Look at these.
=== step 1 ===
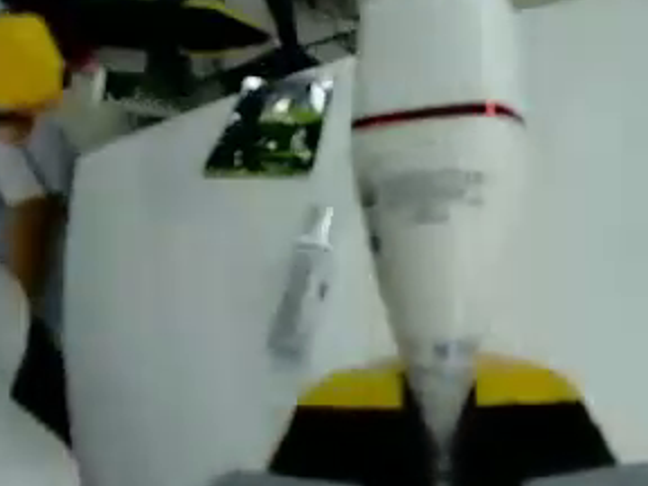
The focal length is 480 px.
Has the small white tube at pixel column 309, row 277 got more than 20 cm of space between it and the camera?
yes
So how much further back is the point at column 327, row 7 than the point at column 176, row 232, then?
about 159.7 cm
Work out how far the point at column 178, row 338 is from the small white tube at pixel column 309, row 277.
about 12.0 cm
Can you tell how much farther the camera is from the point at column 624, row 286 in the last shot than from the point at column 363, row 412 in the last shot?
about 20.4 cm
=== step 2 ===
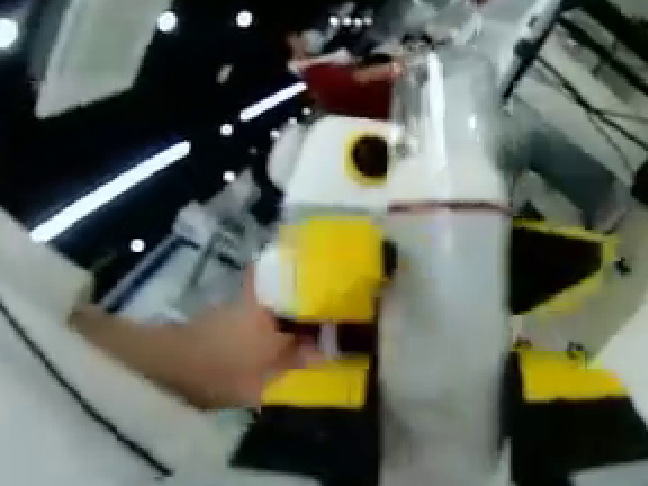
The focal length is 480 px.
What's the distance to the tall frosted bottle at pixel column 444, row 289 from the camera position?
about 9.7 cm
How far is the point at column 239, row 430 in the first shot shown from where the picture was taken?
about 30.7 cm
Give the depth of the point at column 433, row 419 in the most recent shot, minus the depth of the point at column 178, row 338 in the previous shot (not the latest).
-26.1 cm
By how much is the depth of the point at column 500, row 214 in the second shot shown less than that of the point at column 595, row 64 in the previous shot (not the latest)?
36.2 cm
